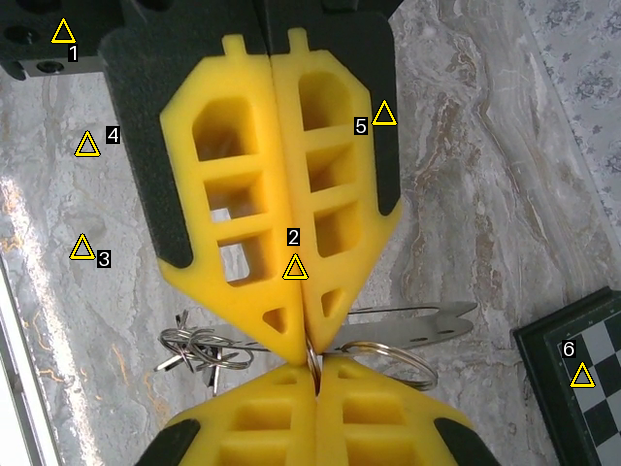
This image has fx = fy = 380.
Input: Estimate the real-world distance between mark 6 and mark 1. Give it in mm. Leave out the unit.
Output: 551
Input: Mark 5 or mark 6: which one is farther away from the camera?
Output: mark 6
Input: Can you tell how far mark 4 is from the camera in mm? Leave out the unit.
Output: 369
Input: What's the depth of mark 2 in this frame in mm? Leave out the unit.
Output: 77
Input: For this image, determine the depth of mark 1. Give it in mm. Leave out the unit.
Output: 77
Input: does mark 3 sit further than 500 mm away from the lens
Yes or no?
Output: No
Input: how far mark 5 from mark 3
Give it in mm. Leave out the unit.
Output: 360
